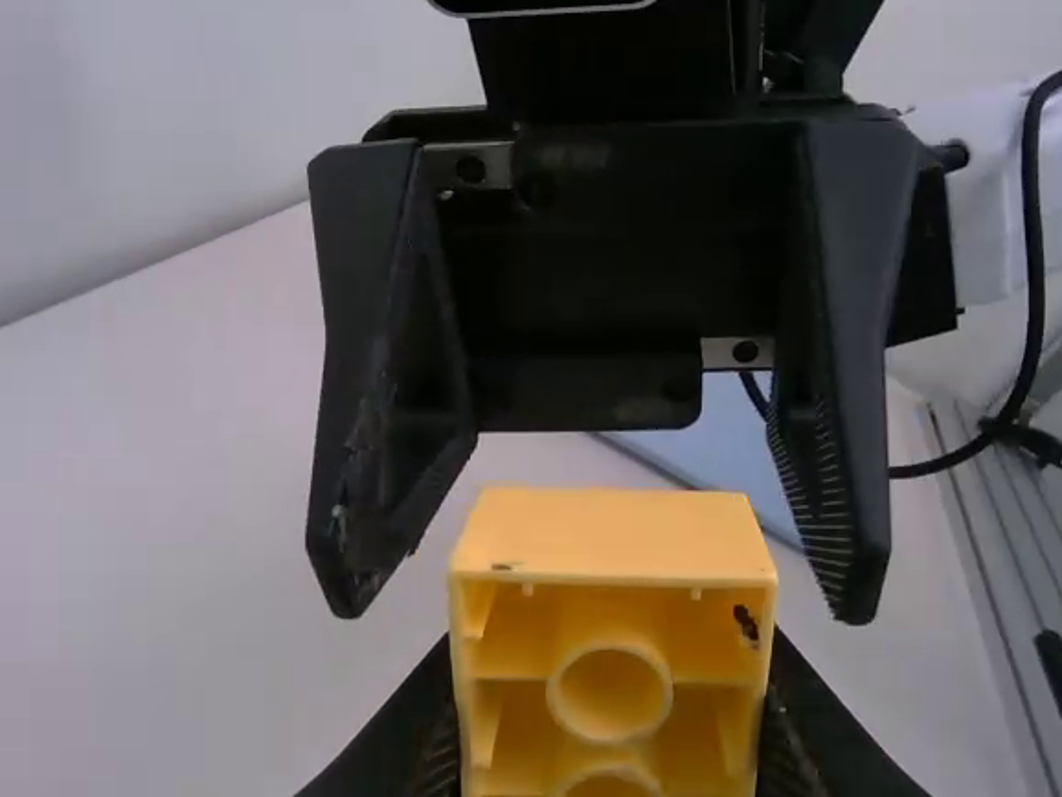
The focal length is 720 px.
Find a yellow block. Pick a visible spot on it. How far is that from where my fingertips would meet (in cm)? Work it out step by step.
Where the fingertips would meet: at (607, 662), depth ≈ 9.5 cm
Yellow block: at (614, 561), depth ≈ 6.7 cm
Ahead = object depth − fingertip depth = 6.7 − 9.5 = -2.8 cm
Right of the fingertips ≈ 0.1 cm
Down from the fingertips ≈ -2.0 cm
Straight-line distance = √(ahead² + right² + down²) = √((-2.8)² + 0.1² + (-2.0)²) = 3.4 cm
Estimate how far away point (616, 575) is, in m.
0.065
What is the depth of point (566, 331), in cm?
15.4
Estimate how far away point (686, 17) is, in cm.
12.4
